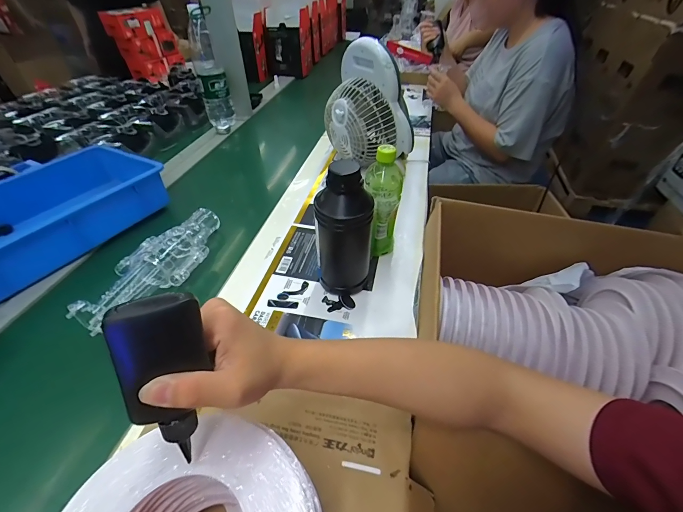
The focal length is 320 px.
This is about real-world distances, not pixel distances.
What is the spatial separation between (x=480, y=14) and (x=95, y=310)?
1.261 m

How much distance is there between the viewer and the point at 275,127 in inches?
64.56

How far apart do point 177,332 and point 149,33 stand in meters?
1.706

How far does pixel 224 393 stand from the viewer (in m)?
0.232

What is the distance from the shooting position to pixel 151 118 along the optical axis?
0.969 m

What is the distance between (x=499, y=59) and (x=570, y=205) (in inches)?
56.20

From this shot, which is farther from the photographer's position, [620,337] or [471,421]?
[620,337]

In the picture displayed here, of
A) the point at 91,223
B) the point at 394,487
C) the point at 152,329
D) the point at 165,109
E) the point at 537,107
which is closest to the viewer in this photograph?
the point at 152,329

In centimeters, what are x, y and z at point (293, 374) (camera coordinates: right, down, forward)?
(-4.3, 10.7, 28.7)

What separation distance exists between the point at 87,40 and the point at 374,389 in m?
2.841

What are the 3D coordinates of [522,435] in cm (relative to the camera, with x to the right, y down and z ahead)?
(17.2, 17.0, 30.1)

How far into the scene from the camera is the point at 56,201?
75.1 centimetres

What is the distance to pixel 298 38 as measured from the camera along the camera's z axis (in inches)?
54.76

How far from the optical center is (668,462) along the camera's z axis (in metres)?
0.225

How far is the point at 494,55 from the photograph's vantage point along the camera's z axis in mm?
1052

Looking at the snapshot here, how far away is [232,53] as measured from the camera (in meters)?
1.000

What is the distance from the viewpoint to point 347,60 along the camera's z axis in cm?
73.1

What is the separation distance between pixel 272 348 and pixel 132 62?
5.623ft

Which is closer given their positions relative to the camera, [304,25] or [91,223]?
[91,223]

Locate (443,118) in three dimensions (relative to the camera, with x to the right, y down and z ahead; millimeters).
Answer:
(443, -596, 1380)

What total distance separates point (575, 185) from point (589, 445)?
237.6cm

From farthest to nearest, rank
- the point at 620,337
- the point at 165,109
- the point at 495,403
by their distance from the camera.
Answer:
the point at 165,109 > the point at 620,337 > the point at 495,403

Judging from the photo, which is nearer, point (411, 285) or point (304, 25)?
point (411, 285)
